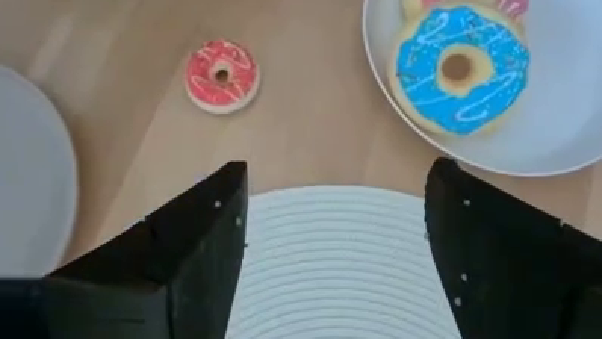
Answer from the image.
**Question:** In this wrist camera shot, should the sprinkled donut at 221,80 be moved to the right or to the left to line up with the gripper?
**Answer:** Right.

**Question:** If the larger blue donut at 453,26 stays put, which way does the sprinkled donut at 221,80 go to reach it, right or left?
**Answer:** Right.

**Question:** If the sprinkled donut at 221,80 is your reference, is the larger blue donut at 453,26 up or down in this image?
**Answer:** Up.

